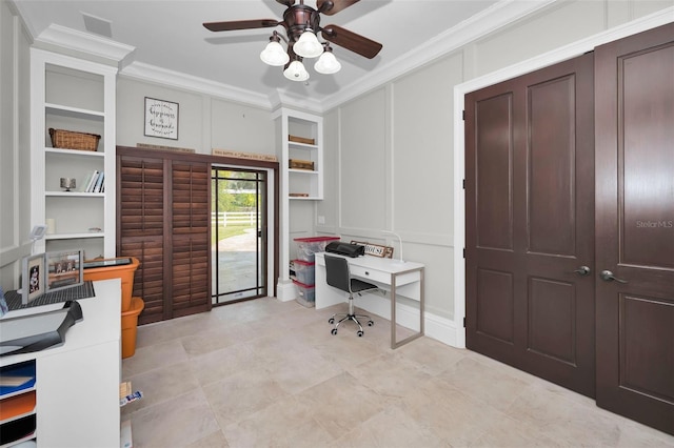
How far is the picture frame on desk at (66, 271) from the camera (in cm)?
216.2
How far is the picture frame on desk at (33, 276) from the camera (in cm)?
190.1
